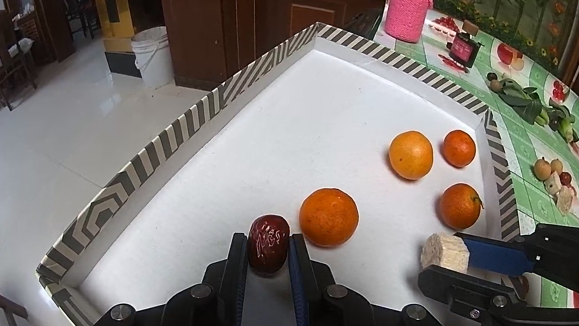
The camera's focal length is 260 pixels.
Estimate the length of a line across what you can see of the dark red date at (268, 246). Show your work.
Actual size ≈ 3.1 cm
Endpoints: (268, 214), (268, 277)
Size in the image = 277 - 214 = 63 px
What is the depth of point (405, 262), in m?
0.13
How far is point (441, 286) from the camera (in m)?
0.10
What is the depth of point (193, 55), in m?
1.41
